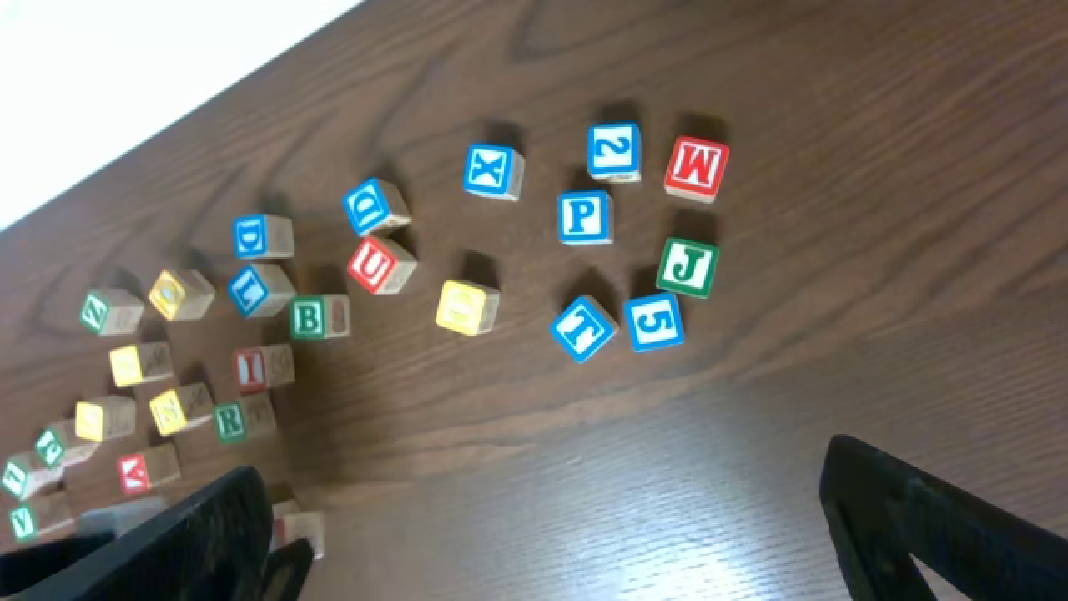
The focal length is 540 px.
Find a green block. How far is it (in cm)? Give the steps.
Position in the image: (691, 257)
Endpoints: (660, 262), (713, 273)
Size in the image = √((713 - 660)² + (273 - 262)²) = 54 px
Actual size ≈ 3.0 cm
Depth = focal length · actual size / size in the image = 540 · 3.0 / 54 = 30.0 cm
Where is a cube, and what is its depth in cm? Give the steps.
Position in the image: (261, 289)
Endpoints: (247, 268), (276, 315)
Size in the image = √((276 - 247)² + (315 - 268)²) = 55 px
Actual size ≈ 4.2 cm
Depth = focal length · actual size / size in the image = 540 · 4.2 / 55 = 41.2 cm
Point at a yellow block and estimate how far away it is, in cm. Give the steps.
Position in the image: (461, 306)
Endpoints: (455, 330), (466, 284)
Size in the image = √((466 - 455)² + (330 - 284)²) = 47 px
Actual size ≈ 3.1 cm
Depth = focal length · actual size / size in the image = 540 · 3.1 / 47 = 35.6 cm
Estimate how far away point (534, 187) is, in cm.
37.0
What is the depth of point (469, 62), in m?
0.381
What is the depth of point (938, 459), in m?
0.305
